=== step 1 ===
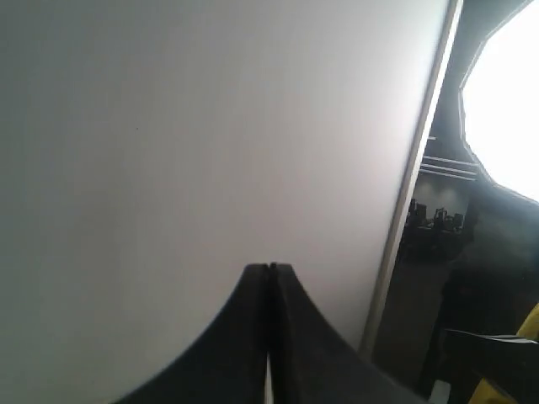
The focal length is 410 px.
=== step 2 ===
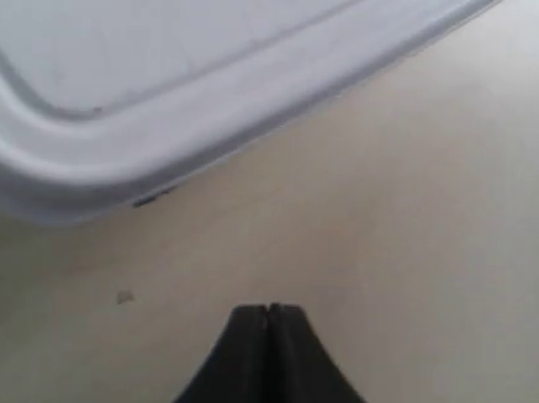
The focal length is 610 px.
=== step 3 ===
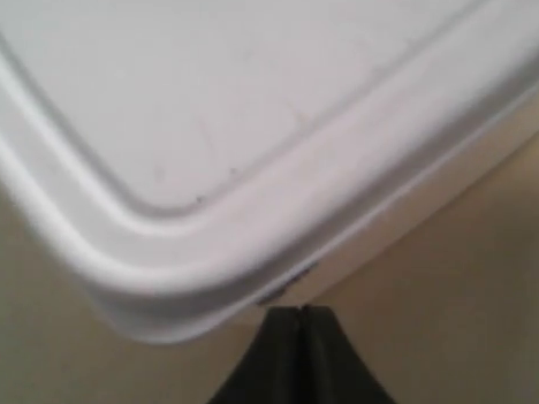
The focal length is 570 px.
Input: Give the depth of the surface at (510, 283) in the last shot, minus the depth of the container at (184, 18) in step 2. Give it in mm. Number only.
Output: 22
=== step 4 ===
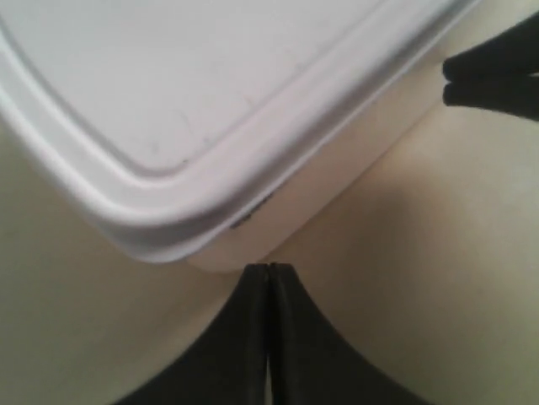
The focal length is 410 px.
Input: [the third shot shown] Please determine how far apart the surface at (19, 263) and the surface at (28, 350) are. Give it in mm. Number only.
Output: 25
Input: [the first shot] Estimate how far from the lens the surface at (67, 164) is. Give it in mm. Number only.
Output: 623
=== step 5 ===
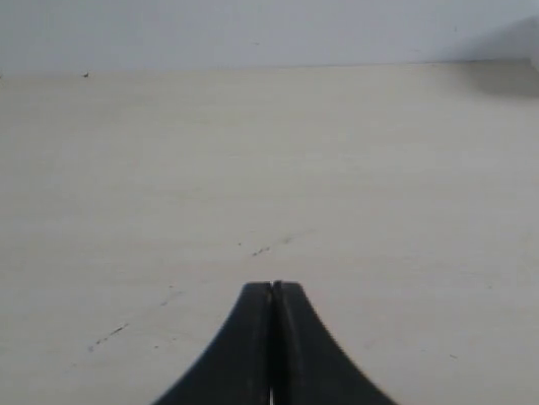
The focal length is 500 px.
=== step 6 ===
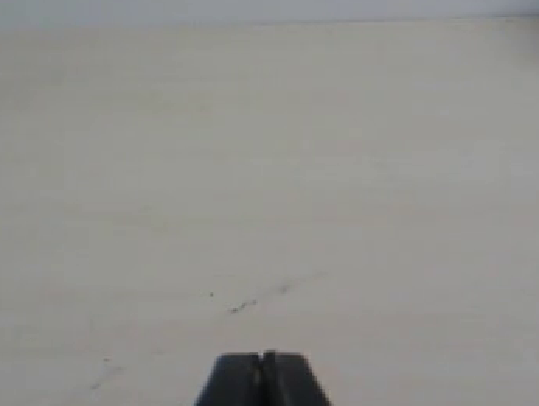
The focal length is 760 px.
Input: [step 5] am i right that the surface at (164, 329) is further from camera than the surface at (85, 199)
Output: No.
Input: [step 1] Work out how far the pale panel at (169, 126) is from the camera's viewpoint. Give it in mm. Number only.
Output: 722
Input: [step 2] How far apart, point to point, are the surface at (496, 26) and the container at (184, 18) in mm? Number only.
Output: 155
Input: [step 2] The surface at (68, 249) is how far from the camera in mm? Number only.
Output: 164
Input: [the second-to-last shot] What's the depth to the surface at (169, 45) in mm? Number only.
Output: 629
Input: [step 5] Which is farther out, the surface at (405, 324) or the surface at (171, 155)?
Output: surface at (171, 155)
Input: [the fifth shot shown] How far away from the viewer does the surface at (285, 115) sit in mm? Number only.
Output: 546
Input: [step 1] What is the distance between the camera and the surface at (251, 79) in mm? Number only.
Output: 815
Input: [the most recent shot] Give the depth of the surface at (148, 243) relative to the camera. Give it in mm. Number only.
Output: 418
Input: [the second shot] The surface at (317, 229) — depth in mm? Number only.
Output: 190
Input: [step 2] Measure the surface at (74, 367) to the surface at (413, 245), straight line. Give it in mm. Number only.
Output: 111
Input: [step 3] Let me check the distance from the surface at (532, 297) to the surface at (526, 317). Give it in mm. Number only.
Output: 5
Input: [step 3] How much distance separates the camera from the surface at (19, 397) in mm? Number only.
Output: 151
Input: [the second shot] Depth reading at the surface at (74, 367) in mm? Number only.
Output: 160
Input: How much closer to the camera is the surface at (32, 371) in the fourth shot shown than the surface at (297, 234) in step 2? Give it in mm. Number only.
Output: 45
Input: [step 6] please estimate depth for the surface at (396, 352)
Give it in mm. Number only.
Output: 348
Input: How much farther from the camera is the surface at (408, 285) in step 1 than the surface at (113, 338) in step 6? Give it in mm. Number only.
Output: 2839
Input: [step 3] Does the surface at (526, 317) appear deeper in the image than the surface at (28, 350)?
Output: No.
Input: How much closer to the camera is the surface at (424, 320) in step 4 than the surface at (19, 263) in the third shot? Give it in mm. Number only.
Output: 36
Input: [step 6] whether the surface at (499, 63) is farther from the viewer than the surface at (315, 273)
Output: Yes.
